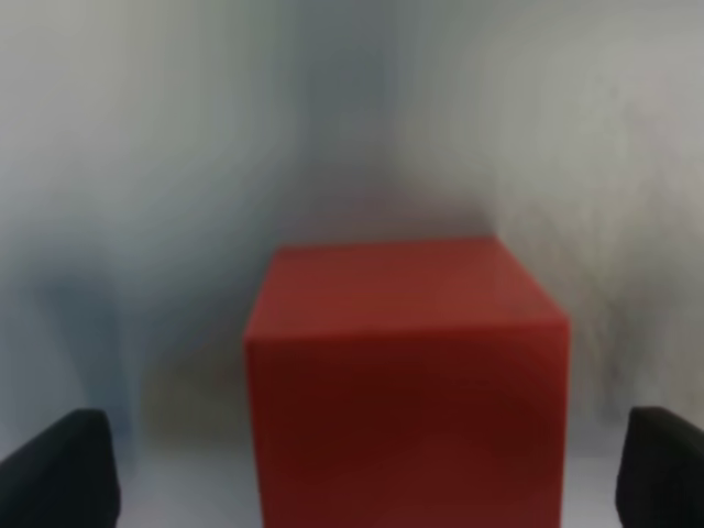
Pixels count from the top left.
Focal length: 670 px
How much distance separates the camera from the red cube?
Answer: Approximately 9.5 centimeters.
